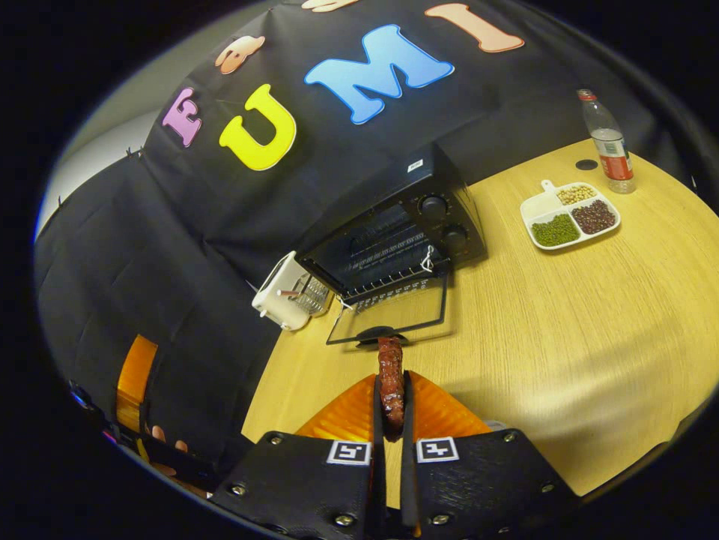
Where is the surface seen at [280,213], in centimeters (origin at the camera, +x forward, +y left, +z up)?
(82.5, 29.0, 23.0)

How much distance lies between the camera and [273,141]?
64.2cm

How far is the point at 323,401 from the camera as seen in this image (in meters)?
0.38

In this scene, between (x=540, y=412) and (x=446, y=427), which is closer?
(x=446, y=427)

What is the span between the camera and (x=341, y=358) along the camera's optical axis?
0.44 meters

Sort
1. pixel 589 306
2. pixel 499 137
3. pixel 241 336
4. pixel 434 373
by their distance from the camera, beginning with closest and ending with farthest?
1. pixel 589 306
2. pixel 434 373
3. pixel 499 137
4. pixel 241 336

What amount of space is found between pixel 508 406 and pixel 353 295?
357 millimetres

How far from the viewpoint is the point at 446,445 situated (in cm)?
5.5

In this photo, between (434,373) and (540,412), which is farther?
(434,373)

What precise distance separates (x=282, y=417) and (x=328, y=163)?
30.13 inches

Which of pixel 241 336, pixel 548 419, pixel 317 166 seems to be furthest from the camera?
pixel 241 336

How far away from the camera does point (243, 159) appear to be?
70.4 centimetres

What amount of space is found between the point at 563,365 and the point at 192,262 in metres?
1.28

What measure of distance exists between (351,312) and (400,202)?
0.876 feet

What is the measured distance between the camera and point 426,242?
0.45m

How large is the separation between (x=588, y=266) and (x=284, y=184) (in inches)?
32.54

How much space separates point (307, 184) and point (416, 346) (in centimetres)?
63.8

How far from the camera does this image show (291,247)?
35.99 inches

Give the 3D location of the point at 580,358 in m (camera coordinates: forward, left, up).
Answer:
(0.150, -0.217, -0.101)

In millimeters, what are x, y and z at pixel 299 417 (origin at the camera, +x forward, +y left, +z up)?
(392, 131, -330)

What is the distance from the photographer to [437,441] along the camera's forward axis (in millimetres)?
59

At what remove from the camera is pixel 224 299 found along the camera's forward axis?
3.468ft

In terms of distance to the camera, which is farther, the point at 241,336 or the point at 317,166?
the point at 241,336
